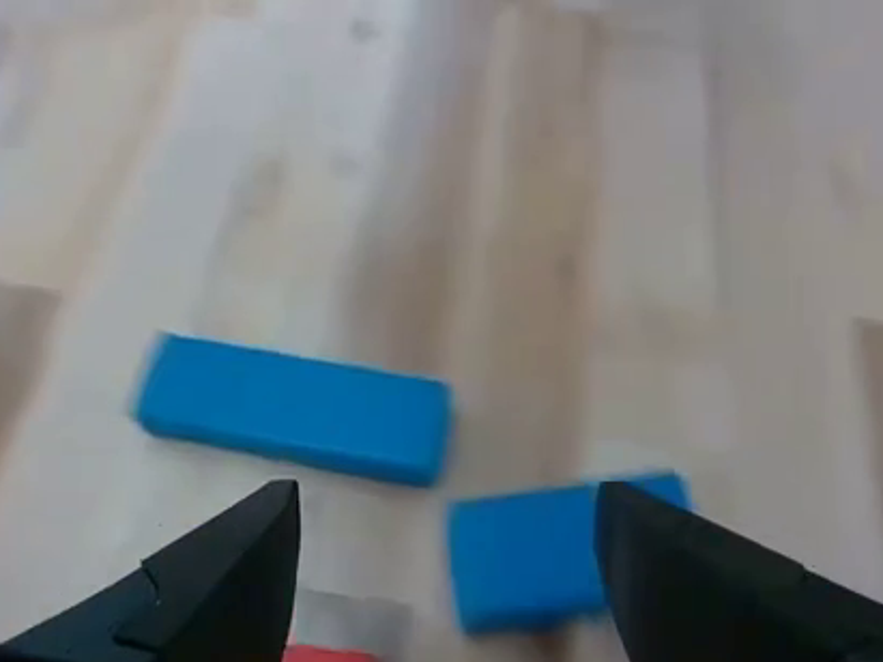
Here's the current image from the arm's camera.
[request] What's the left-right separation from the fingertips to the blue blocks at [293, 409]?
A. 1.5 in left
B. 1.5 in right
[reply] A.
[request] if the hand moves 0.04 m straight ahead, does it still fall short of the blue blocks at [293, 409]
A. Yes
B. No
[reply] A.
